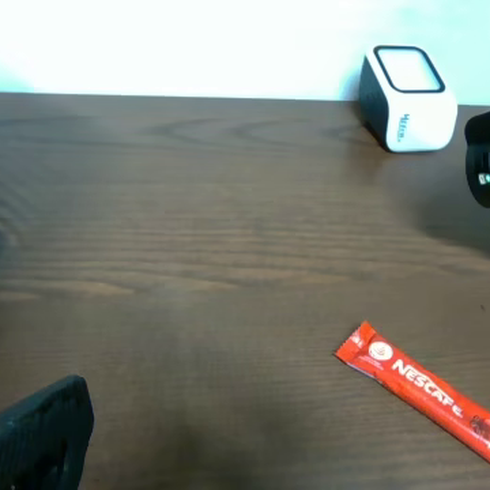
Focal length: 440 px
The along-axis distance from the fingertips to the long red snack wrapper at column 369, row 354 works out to 152 millimeters.
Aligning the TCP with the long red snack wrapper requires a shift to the right.
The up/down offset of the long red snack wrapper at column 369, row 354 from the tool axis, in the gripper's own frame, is 114 millimeters down.
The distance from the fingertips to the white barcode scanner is 445 millimeters.
